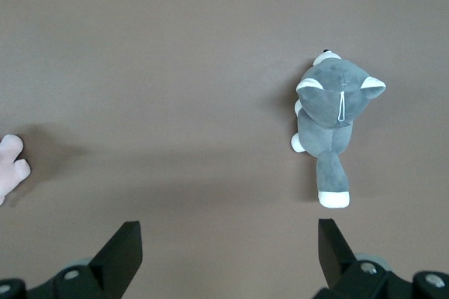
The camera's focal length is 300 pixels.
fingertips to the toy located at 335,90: 146 mm right, then 63 mm up, then 309 mm forward.
